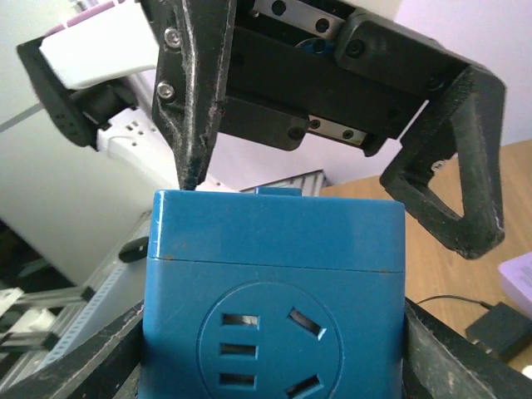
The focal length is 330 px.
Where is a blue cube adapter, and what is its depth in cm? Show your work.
Pixel: (274, 301)
Endpoints: (145, 293), (404, 293)
Span in the image = 404 - 145 = 259 px
True span ≈ 5.9 cm
Distance from the camera = focal length * true span / span in the image = 330 * 5.9 / 259 = 7.5 cm
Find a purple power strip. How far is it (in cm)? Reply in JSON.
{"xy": [516, 270], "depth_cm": 33.1}
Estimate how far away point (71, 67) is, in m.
0.343
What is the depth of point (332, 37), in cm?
13.5
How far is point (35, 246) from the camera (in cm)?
124.4
